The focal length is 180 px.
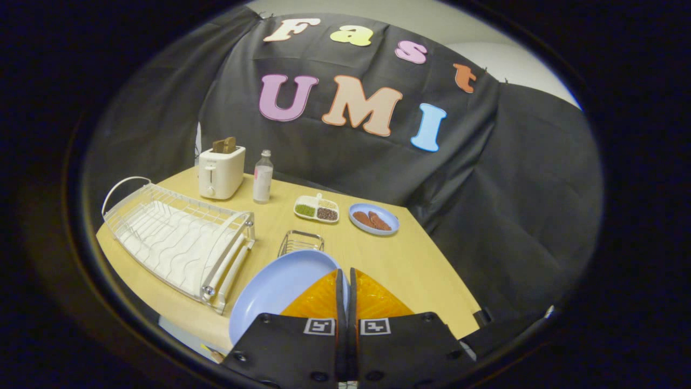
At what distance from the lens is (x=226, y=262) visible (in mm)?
269

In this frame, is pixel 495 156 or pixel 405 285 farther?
pixel 495 156

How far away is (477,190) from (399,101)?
72.6cm

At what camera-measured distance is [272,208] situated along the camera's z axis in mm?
562

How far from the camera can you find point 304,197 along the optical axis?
67.7 centimetres

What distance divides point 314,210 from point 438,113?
0.856 m

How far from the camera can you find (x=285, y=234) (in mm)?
461

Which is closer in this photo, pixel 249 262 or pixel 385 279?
pixel 249 262

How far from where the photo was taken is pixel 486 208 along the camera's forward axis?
77.6 centimetres

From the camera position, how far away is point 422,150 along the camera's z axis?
0.846m

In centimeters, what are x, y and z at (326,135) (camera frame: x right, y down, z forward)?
(-10.5, -36.3, 79.6)

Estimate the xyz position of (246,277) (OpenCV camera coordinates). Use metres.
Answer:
(-0.210, 0.179, 0.289)

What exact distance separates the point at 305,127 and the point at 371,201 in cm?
53.2

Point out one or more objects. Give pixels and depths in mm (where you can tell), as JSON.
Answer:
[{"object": "small wire basket", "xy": [300, 242]}, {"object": "clear bottle", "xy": [263, 176]}, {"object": "white dish rack", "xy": [178, 237]}, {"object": "white divided tray", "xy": [316, 209], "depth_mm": 621}, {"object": "wooden table", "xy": [410, 260], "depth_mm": 496}, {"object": "white toaster", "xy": [220, 172], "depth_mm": 439}]

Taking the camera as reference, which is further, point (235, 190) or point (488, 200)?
point (488, 200)

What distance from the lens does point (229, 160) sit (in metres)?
0.449

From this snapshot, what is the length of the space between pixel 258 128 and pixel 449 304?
1.117 metres

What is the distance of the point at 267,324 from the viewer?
0.182 ft
